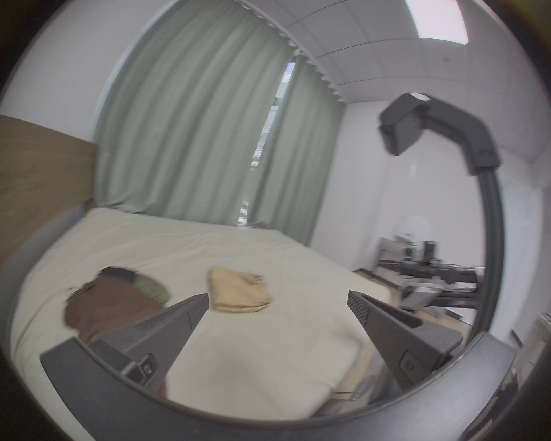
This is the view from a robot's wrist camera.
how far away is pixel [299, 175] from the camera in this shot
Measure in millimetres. about 2003 mm
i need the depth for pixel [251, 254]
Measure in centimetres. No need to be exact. about 100 cm
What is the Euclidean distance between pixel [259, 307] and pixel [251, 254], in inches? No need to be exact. about 20 in
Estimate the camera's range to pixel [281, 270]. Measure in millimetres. about 885 mm
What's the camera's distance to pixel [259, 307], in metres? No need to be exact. about 0.50 m
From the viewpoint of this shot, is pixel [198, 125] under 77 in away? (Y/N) Y
